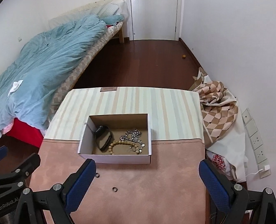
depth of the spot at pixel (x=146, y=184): 28.3 cm
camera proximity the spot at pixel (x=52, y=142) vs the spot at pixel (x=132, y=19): The spot at pixel (x=52, y=142)
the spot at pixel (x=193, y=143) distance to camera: 34.5 cm
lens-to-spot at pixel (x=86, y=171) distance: 8.5 cm
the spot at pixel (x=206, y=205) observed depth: 22.6 cm
